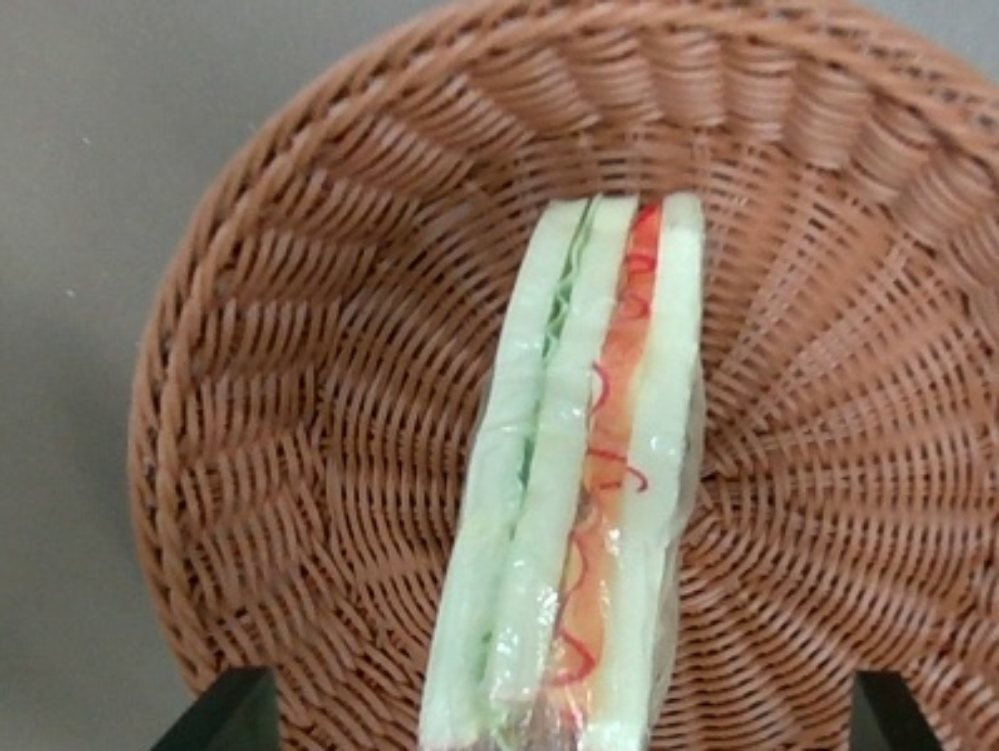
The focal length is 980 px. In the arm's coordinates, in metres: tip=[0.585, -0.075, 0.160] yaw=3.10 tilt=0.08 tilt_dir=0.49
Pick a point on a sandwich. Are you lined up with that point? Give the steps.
Sandwich: pixel (581, 480)
Going straight down, the gripper lands at: (602, 566)
Gap right in the image ≈ -0.006 m
Gap up in the image ≈ 0.016 m
Image right, in the arm's axes = (cos(yaw), sin(yaw)) = (cos(3.10), sin(3.10)) = (-0.999, 0.042)
Image up, in the arm's axes = (-sin(yaw), cos(yaw)) = (-0.042, -0.999)
Move = gap right × image right + gap up × image up = -0.006 × (-0.999, 0.042) + 0.016 × (-0.042, -0.999) = (0.005, -0.016) m
Target = tip + move = (0.585, -0.075) + (0.005, -0.016) = (0.590, -0.091) m
Distance to move = √(0.005² + (-0.016)²) = 0.017 m
Lined up (within 0.02 m)? 0.017 < 0.02, so yes
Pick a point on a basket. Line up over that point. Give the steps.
Basket: pixel (952, 463)
Going straight down, the gripper lands at: (602, 566)
Gap right in the image ≈ 0.098 m
Gap up in the image ≈ -0.005 m (measured in the arm's xy plane; from this camera angle, the point appears above the landing spot)
Image right, in the arm's axes = (cos(yaw), sin(yaw)) = (cos(3.10), sin(3.10)) = (-0.999, 0.042)
Image up, in the arm's axes = (-sin(yaw), cos(yaw)) = (-0.042, -0.999)
Move = gap right × image right + gap up × image up = 0.098 × (-0.999, 0.042) + (-0.005) × (-0.042, -0.999) = (-0.098, 0.009) m
Target = tip + move = (0.585, -0.075) + (-0.098, 0.009) = (0.487, -0.066) m
Distance to move = √((-0.098)² + 0.009²) = 0.098 m
Lined up before moving (within 0.02 m)? 0.098 ≥ 0.02, so no
